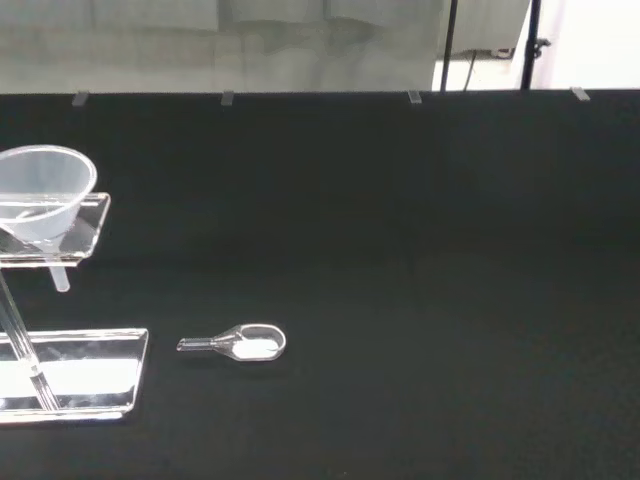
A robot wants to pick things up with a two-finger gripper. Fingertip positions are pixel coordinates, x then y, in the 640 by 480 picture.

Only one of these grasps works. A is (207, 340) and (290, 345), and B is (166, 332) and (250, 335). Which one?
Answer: A

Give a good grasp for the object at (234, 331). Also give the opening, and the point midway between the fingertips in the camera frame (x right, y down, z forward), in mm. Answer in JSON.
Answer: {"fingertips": [[206, 340], [291, 345]], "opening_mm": 85, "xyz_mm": [-74, 103, 613]}

